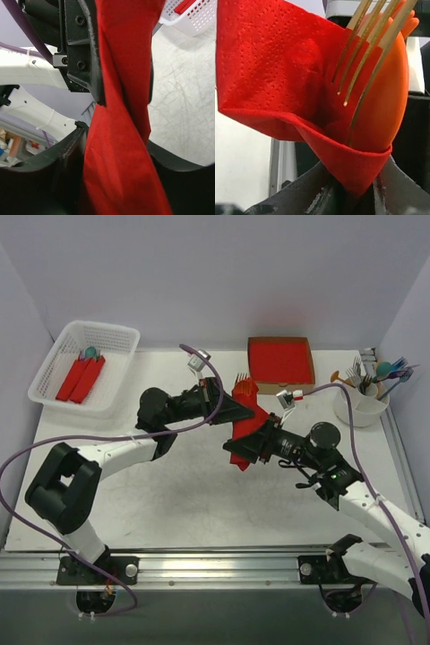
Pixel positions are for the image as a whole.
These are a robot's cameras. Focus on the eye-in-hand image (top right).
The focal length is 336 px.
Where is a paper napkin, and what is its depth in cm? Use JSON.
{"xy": [265, 60], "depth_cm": 10.3}
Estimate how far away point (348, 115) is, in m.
0.108
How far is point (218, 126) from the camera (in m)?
0.573
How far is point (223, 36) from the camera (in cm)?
10.0
